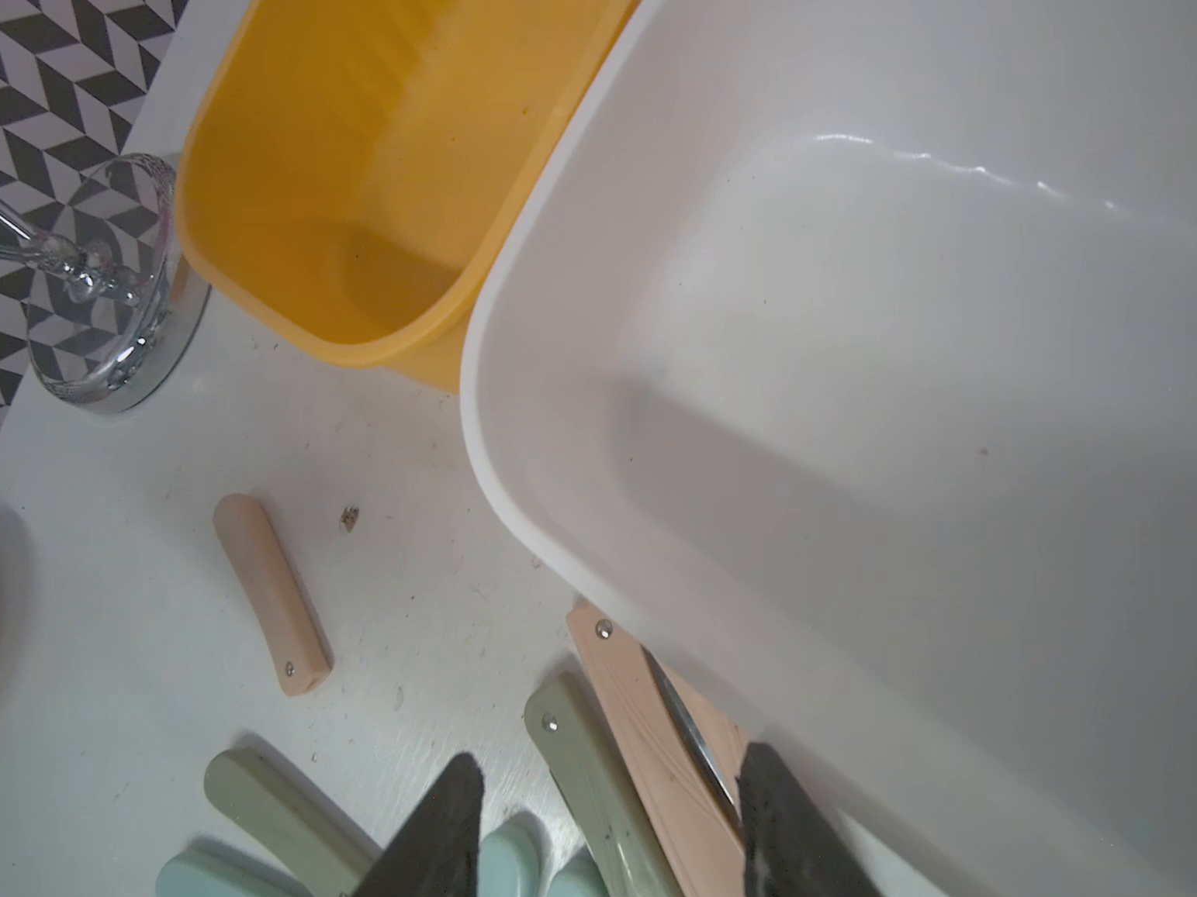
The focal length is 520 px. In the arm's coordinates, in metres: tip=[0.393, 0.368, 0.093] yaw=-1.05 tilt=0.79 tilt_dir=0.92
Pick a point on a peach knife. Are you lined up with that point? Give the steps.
Peach knife: at (649, 700)
Spot straight below the gripper: (657, 714)
Offset right in the picture ≈ -0.002 m
Offset up in the picture ≈ 0.004 m
Picture right, in the arm's axes = (cos(yaw), sin(yaw)) = (cos(-1.05), sin(-1.05)) = (0.498, -0.867)
Picture up, in the arm's axes = (-sin(yaw), cos(yaw)) = (0.867, 0.498)
Move = offset right · picture right + offset up · picture up = -0.002 · (0.498, -0.867) + 0.004 · (0.867, 0.498) = (0.002, 0.004) m
Target = tip + move = (0.393, 0.368) + (0.002, 0.004) = (0.395, 0.372) m
Distance to move = √(0.002² + 0.004²) = 0.004 m
Lined up (within 0.02 m)? 0.004 < 0.02, so yes
